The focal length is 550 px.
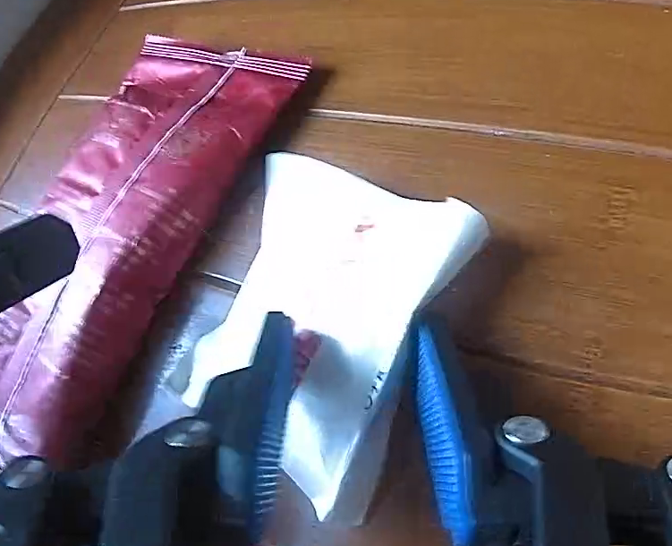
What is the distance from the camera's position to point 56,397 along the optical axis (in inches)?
5.86

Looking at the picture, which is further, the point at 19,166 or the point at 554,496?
the point at 19,166

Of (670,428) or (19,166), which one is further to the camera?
(19,166)

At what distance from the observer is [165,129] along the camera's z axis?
6.95 inches

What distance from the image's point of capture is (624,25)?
0.516 ft

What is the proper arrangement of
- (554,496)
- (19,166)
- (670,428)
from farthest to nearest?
(19,166) > (670,428) > (554,496)

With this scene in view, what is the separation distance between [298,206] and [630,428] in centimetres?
11.0

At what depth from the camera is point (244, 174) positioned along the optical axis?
185mm

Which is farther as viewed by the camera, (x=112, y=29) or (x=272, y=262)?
(x=112, y=29)

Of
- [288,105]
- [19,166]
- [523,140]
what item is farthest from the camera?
[19,166]

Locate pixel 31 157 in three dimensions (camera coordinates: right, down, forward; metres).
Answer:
(-0.154, -0.053, 0.244)

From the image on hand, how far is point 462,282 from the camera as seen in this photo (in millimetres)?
146

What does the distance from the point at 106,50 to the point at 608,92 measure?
0.798 feet

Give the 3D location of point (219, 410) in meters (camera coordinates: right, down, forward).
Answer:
(-0.019, 0.024, 0.090)

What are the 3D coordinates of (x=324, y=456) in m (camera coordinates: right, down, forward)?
(-0.003, 0.044, 0.127)

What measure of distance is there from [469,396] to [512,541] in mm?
29

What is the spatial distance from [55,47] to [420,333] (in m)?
0.29

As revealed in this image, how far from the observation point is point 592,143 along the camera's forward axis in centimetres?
14.7

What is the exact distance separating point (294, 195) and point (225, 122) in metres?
0.04

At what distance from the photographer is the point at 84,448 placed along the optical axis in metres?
0.16

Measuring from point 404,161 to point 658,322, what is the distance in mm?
89

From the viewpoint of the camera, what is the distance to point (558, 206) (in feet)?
0.47

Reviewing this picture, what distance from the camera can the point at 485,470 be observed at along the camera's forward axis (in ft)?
0.25
